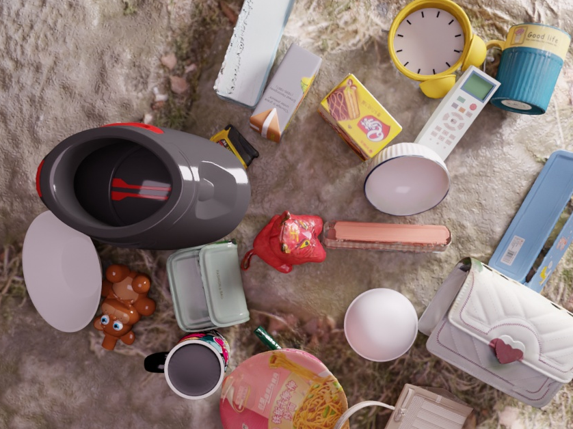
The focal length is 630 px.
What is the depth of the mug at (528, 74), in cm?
88.7
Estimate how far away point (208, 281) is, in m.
0.871
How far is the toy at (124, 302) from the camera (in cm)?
91.0
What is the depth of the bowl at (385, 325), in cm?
91.6
